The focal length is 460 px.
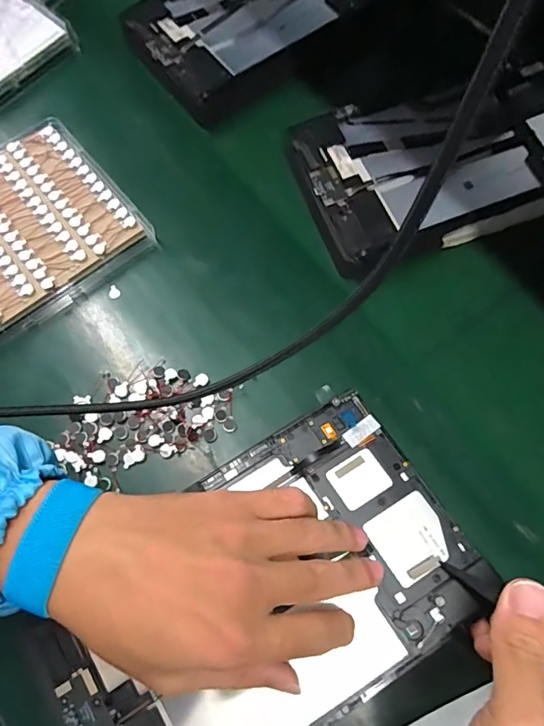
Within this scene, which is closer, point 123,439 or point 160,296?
point 123,439

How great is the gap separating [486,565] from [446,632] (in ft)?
0.143

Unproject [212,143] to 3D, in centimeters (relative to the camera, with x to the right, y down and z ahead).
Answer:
(-5.9, -19.9, 47.7)

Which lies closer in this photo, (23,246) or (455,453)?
(455,453)

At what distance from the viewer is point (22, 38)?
1.657ft

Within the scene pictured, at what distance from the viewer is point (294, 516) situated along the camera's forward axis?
217 mm

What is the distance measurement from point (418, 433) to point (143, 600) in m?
0.240

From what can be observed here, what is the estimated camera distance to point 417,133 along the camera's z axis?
17.79 inches

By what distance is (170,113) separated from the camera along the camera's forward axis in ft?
1.608

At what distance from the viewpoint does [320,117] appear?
0.463m

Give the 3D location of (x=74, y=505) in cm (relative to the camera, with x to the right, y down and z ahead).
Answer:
(-8.5, 6.2, 18.7)

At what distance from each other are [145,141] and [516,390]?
1.344 ft

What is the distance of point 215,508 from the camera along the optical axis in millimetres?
197

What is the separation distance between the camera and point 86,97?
0.507m

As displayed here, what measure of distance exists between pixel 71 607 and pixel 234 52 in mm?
540

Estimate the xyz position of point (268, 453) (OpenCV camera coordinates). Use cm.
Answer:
(-0.3, 5.9, 28.1)

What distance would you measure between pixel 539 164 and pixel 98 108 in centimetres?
41.4

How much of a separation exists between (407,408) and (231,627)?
0.749 feet

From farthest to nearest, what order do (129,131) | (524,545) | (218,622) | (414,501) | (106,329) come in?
1. (129,131)
2. (106,329)
3. (524,545)
4. (414,501)
5. (218,622)

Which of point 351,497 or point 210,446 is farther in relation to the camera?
point 210,446

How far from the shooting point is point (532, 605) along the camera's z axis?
0.203 m

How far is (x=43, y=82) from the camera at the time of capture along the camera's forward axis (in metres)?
0.515

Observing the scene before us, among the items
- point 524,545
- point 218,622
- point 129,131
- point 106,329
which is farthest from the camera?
point 129,131
